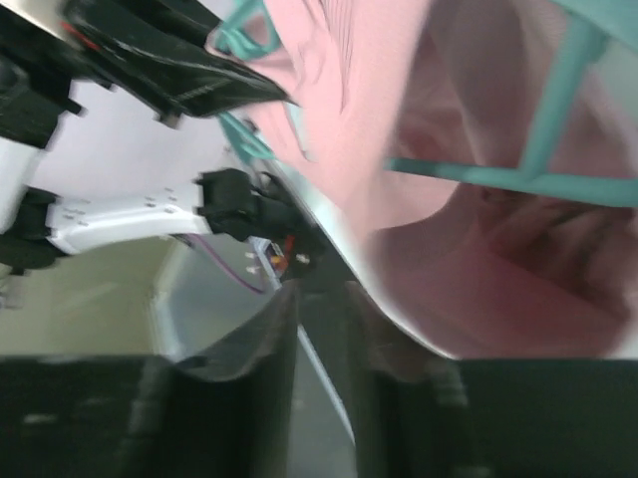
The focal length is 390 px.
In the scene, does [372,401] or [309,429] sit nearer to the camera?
[372,401]

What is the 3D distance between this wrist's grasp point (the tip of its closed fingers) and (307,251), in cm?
42.6

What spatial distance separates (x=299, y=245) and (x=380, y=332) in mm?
503

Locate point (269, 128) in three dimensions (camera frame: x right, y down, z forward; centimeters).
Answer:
(-4.0, -8.5, 29.2)

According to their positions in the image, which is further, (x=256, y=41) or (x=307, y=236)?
(x=307, y=236)

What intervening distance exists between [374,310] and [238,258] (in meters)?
0.641

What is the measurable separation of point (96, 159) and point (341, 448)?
0.656 m

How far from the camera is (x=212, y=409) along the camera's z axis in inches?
1.97

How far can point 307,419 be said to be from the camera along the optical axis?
0.514 metres

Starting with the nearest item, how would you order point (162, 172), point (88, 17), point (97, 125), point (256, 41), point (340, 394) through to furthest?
point (256, 41)
point (88, 17)
point (340, 394)
point (97, 125)
point (162, 172)

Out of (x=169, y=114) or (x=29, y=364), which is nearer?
(x=29, y=364)

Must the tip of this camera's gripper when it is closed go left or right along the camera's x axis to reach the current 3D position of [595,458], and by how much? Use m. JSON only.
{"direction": "right", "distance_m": 0.022}

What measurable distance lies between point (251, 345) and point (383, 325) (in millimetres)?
33

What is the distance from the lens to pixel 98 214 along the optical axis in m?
0.501

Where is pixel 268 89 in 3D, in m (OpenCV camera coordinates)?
(-0.036, -0.100, 0.255)

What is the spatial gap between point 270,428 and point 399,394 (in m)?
0.050

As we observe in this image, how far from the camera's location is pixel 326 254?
545 millimetres

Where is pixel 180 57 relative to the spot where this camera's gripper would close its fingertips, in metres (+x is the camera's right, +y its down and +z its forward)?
(-0.088, -0.132, 0.092)

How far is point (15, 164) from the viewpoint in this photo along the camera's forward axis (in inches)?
14.60

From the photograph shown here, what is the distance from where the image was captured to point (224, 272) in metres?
0.762

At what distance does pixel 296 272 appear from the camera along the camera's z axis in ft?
1.929

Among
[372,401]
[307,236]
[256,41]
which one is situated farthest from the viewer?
[307,236]

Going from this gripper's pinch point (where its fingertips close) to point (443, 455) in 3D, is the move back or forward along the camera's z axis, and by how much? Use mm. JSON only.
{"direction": "back", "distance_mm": 107}

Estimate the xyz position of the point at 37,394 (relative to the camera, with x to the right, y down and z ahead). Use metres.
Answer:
(-0.024, 0.013, 0.033)

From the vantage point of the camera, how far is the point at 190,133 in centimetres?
77.3

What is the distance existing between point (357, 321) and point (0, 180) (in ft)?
1.447

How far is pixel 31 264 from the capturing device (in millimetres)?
500
